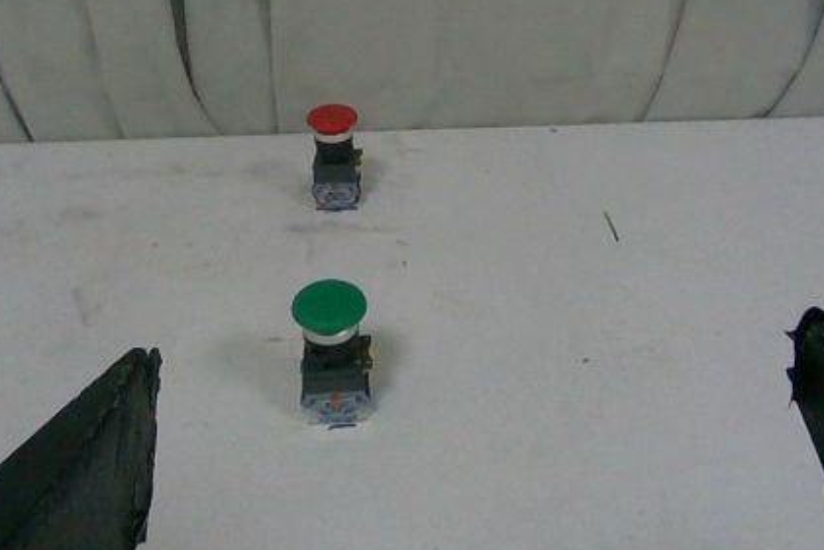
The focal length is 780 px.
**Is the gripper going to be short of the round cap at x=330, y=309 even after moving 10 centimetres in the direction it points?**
yes

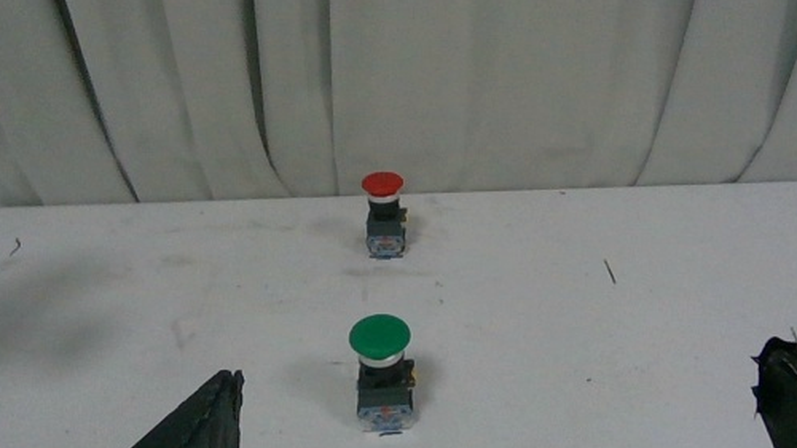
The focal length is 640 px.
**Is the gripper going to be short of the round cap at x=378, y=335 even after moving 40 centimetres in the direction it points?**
no

